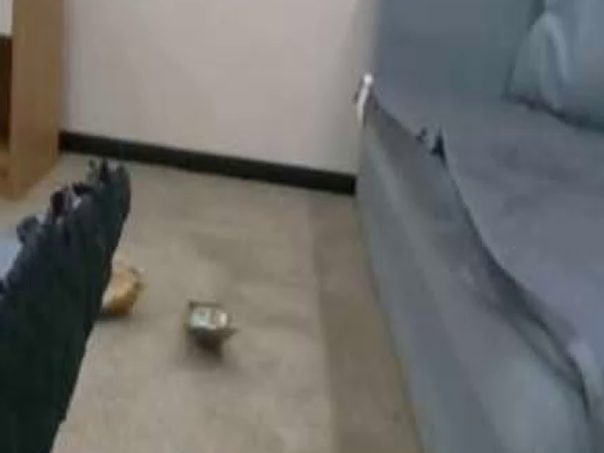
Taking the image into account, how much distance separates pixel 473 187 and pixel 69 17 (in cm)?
141.3

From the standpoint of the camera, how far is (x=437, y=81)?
69.36 inches

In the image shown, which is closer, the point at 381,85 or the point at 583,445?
the point at 583,445

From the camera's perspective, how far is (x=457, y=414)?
2.354ft

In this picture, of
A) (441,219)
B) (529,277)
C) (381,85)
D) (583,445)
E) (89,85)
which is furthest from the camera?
(89,85)

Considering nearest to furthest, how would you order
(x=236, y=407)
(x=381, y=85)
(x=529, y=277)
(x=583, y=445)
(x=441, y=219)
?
(x=583, y=445), (x=529, y=277), (x=441, y=219), (x=236, y=407), (x=381, y=85)

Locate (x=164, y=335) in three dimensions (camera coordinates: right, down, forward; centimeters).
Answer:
(-23.0, 13.7, 115.6)

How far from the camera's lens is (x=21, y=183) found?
1.61 m

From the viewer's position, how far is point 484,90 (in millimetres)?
1759

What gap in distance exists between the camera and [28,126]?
5.369ft

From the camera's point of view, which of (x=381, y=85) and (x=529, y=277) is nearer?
(x=529, y=277)

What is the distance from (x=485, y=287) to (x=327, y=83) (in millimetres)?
1342

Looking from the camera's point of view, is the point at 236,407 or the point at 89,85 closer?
the point at 236,407

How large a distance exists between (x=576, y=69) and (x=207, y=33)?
99.5cm

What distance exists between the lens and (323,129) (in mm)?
1969

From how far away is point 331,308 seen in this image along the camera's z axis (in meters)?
1.35

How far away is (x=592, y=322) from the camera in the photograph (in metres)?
0.52

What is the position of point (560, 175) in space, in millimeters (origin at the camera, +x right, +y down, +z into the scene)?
(370, -55, 941)

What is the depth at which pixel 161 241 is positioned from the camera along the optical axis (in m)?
1.50

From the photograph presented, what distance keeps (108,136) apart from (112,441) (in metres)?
1.15

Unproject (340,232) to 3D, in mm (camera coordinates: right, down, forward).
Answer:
(99, 10, 1723)

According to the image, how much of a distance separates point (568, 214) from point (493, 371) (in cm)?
25.3

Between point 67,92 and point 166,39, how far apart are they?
0.990 ft
